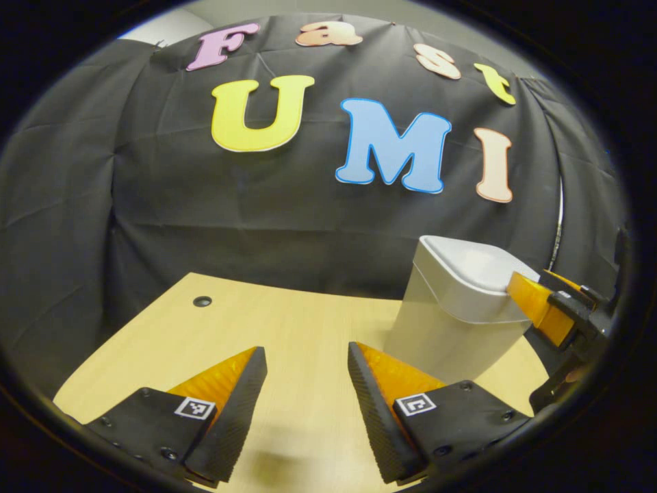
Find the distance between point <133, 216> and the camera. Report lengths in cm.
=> 61.3 centimeters
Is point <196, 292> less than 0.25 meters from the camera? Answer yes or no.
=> no
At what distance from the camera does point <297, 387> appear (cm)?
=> 31.6 centimeters
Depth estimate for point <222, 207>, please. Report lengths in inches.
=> 25.3 inches
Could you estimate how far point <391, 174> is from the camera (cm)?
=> 64.1 centimeters
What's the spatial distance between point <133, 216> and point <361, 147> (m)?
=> 0.903 meters
